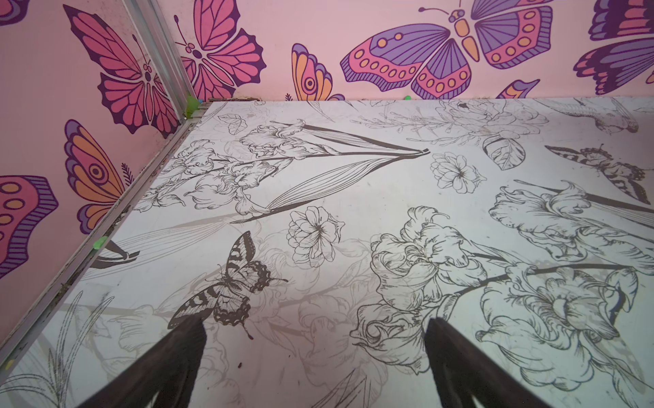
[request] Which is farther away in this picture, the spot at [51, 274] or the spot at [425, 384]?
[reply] spot at [51, 274]
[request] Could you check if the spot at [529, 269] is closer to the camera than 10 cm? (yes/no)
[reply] no
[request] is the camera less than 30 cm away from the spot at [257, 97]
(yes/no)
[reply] no
